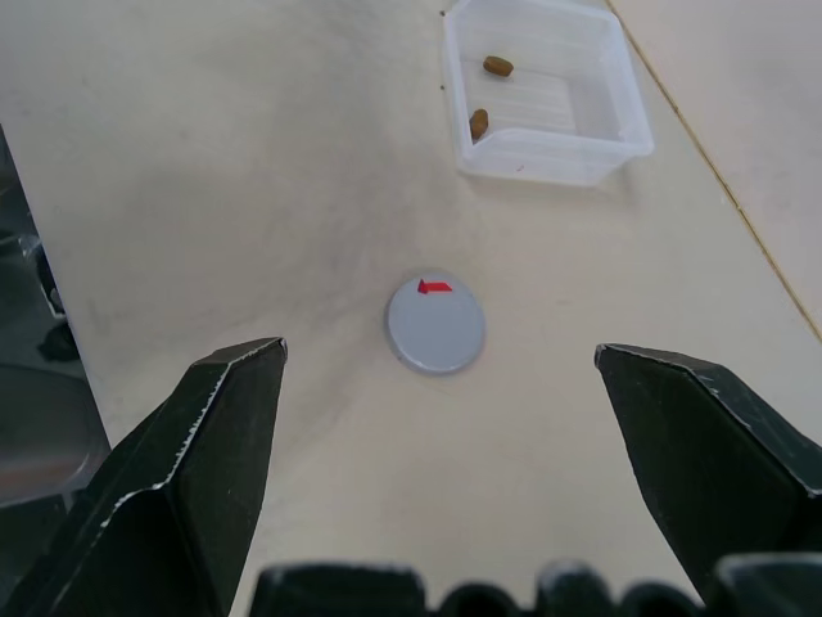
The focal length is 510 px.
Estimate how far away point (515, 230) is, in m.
0.29
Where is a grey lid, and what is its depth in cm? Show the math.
Position in the image: (434, 321)
Endpoints: (412, 279), (458, 371)
Size in pixels = √((458 − 412)² + (371 − 279)²) = 103 px
Real size ≈ 5.2 cm
Depth = focal length × real size / size in pixels = 510 × 5.2 / 103 = 25.7 cm
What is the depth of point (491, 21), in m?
0.32
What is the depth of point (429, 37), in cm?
32.3
